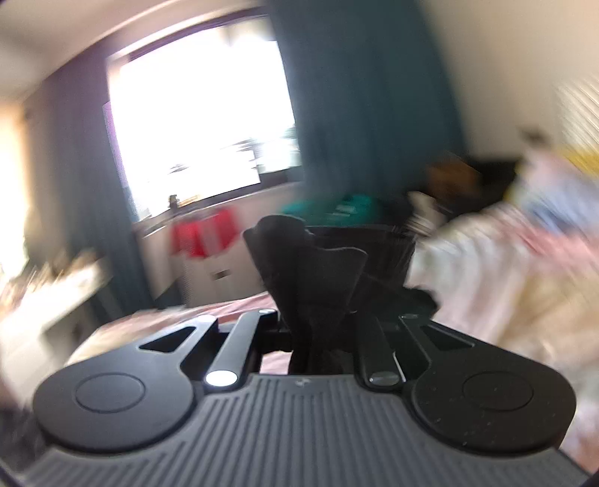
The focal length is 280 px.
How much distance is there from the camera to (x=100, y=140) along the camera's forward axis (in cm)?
153.4

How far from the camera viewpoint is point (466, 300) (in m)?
0.426

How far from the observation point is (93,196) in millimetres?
1593

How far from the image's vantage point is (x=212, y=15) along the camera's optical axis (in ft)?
4.966

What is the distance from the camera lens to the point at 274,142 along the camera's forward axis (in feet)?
5.937

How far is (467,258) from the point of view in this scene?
1.785ft

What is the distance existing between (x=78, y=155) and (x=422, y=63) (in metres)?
2.587

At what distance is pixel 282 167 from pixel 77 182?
1.604m

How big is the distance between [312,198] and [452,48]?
56.86 inches

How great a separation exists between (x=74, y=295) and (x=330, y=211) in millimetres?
1602

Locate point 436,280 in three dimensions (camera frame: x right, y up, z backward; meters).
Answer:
(0.262, -0.088, -0.513)

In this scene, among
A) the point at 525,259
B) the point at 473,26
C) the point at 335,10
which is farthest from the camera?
the point at 335,10

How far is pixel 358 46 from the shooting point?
4.871 feet

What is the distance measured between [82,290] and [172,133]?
123.6cm

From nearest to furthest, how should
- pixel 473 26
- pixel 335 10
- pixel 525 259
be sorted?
pixel 525 259 < pixel 473 26 < pixel 335 10

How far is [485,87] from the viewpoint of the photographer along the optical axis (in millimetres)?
1282

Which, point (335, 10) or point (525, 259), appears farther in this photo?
point (335, 10)

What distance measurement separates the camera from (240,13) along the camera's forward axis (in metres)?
1.576

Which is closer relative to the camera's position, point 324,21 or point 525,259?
point 525,259

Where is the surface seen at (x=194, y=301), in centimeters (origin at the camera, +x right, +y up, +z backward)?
(-61.3, -35.9, -142.9)

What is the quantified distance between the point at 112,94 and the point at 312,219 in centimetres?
173.8

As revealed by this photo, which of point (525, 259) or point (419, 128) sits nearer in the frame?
point (525, 259)

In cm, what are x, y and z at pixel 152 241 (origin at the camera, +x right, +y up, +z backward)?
(-64.9, -2.2, -105.4)
